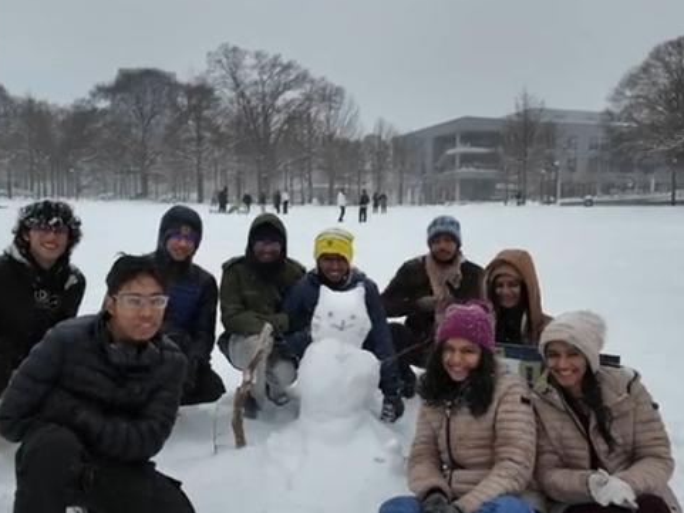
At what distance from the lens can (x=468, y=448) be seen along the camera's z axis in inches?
122

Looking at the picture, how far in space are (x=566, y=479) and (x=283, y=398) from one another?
234 centimetres

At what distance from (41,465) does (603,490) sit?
2191 millimetres

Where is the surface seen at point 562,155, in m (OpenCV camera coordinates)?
(25.67, -11.74, 80.19)

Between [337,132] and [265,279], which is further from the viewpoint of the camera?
[337,132]

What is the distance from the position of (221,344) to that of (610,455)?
290cm

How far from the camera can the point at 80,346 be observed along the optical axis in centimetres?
287

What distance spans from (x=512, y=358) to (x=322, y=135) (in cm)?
5228

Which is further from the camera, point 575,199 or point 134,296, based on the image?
point 575,199

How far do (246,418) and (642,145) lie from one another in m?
46.0

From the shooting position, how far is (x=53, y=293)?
13.0 ft

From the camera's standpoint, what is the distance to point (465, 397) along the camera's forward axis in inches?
123

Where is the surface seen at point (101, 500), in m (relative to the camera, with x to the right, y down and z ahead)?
(-0.97, 0.98, 2.74)

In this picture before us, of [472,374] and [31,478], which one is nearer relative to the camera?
[31,478]

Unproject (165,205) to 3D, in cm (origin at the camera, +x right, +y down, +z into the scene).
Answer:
(-1095, -317, 4283)

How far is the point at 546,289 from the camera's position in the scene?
34.2 feet

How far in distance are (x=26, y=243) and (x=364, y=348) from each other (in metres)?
2.16

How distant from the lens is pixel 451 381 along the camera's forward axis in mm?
3190

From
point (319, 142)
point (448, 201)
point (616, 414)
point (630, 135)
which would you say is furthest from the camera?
point (448, 201)

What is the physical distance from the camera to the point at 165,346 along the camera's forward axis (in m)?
3.08

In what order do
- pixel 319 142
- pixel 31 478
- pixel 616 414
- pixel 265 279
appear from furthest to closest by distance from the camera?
pixel 319 142 → pixel 265 279 → pixel 616 414 → pixel 31 478

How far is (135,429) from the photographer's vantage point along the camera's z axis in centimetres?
280

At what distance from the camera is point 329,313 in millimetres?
4331
